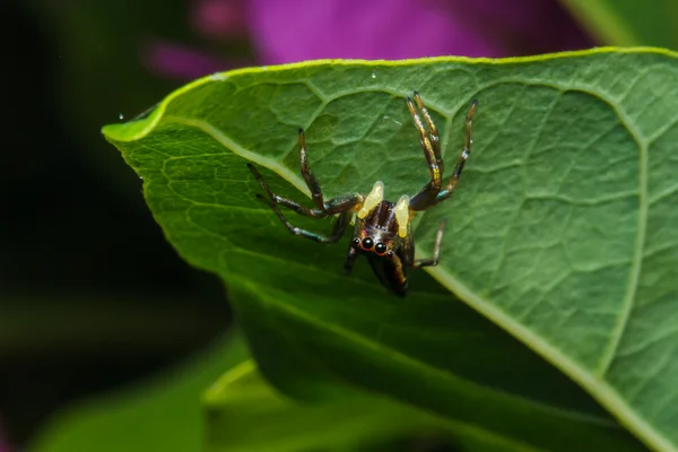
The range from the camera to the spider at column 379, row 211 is 4 inches.
